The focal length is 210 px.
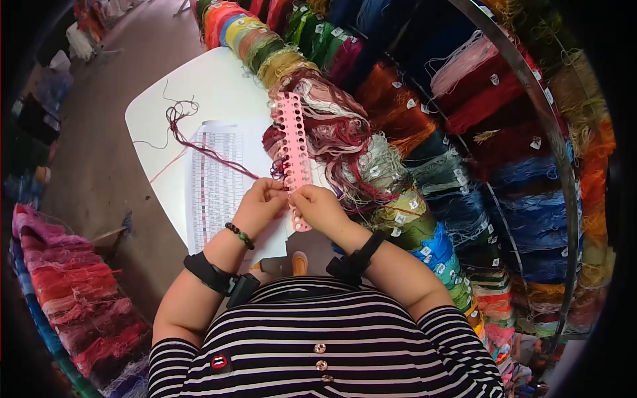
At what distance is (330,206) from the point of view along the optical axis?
1.141ft

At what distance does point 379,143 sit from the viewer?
0.40m

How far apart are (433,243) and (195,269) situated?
461 mm

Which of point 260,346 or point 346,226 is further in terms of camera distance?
point 346,226

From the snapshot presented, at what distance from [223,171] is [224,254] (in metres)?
0.20

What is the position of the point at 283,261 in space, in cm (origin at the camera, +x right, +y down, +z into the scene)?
(-19.2, 41.0, 132.7)

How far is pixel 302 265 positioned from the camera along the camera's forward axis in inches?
49.40

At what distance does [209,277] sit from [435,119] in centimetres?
55.0

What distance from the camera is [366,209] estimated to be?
431mm

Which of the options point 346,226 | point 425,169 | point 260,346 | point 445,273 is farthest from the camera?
point 425,169

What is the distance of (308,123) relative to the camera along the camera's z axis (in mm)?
406

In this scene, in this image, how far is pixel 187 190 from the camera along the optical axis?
36.9 cm

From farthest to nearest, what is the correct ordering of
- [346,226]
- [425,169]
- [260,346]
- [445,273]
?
[425,169] > [445,273] > [346,226] > [260,346]

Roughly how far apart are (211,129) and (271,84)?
16.9 cm

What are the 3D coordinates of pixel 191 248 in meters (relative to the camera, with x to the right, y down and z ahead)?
(-0.248, 0.098, 0.360)

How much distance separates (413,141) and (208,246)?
1.627 ft

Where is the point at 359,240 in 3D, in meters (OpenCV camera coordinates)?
(0.079, 0.066, 0.326)

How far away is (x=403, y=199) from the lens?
1.269ft

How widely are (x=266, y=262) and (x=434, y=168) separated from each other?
1151 millimetres

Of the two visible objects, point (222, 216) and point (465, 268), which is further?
point (465, 268)

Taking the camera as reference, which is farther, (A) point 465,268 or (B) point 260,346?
(A) point 465,268

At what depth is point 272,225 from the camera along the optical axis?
40.6 cm

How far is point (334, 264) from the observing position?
366 millimetres
